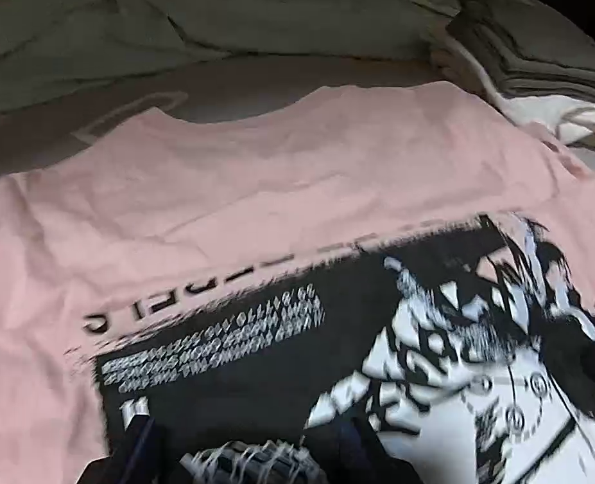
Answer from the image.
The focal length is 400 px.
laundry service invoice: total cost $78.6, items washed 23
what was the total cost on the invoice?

it was $78.6

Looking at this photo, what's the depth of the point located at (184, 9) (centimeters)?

43

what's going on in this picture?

a pink t-shirt with a black and white graphic print is laid out flat, with some folded cloth behind it at the top right.

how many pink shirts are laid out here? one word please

one

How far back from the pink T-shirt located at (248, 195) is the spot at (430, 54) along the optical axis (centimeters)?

26

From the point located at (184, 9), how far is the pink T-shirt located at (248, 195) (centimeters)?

37

